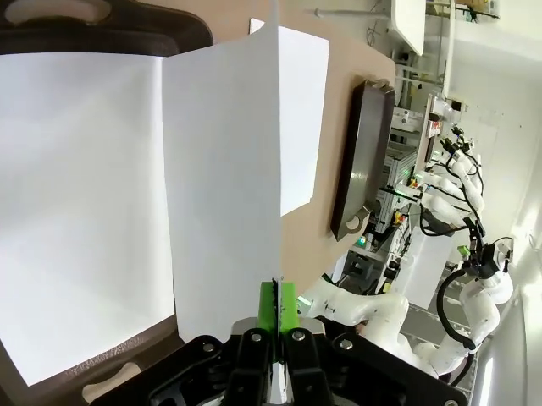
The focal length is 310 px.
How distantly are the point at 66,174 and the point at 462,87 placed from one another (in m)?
5.598

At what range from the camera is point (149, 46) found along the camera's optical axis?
22.8cm

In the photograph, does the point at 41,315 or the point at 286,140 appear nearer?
the point at 41,315

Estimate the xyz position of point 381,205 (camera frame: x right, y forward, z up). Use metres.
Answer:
(0.881, 2.280, -0.024)

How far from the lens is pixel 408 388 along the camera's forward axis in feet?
0.230

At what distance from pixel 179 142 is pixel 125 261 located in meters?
0.135

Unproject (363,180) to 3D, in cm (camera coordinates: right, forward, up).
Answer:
(27.1, 84.2, 6.1)

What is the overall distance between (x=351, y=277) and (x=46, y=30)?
3.229m

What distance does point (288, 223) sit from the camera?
549 mm

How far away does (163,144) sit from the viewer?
27.4 cm

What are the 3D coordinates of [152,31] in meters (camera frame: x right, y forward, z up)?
(-0.100, 0.222, 0.147)

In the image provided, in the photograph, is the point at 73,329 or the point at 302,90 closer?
the point at 73,329

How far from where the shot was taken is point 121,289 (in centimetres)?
28.4

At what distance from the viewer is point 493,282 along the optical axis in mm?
672

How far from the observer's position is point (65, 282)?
0.226m

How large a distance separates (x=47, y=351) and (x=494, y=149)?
5.824 m

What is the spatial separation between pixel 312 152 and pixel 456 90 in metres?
5.159

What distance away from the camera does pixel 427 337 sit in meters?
3.657

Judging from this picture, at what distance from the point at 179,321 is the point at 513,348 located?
403.1cm

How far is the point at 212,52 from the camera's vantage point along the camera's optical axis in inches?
7.03

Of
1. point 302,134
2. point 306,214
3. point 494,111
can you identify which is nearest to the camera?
point 302,134

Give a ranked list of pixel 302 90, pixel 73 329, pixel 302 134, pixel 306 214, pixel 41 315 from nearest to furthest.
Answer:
pixel 41 315, pixel 73 329, pixel 302 90, pixel 302 134, pixel 306 214

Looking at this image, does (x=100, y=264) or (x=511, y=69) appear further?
(x=511, y=69)
